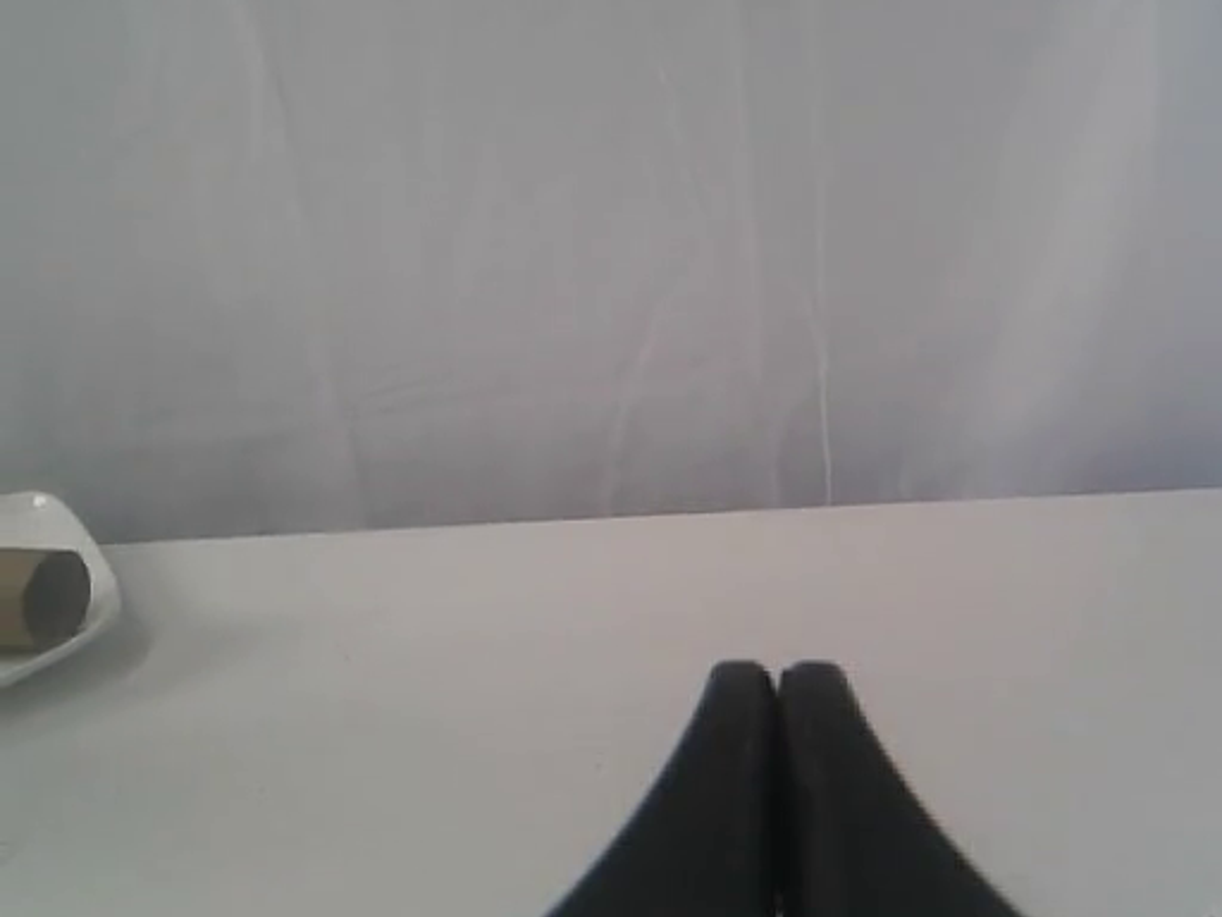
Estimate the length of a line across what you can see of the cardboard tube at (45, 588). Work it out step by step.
True size ≈ 4.7 cm
Opposite edges: (45, 550), (45, 648)
Size in the image = 648 − 550 = 98 px
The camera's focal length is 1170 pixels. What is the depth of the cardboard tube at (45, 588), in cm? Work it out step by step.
Depth = focal length × true size ÷ size in the image = 1170 × 4.7 ÷ 98 = 56.1 cm
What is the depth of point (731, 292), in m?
0.758
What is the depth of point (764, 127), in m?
0.721
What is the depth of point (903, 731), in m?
0.527
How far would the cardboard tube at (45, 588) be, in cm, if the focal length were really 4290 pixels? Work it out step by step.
Depth = focal length × true size ÷ size in the image = 4290 × 4.7 ÷ 98 = 205.7 cm
